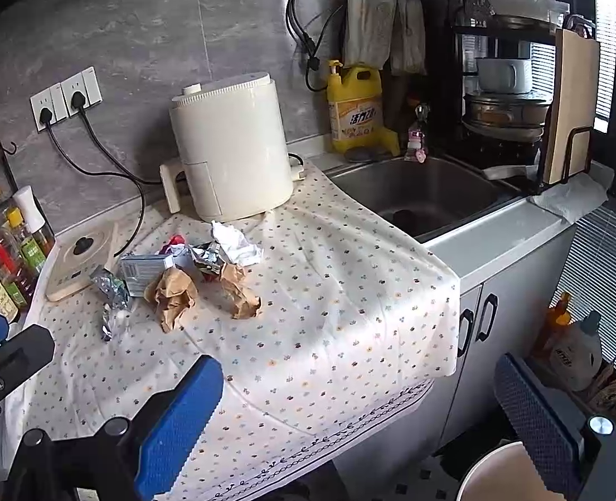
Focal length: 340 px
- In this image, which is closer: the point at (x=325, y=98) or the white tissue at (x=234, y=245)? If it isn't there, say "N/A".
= white tissue at (x=234, y=245)
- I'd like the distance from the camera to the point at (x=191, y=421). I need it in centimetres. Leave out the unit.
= 9.3
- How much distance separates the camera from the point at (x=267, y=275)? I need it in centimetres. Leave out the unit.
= 50.8
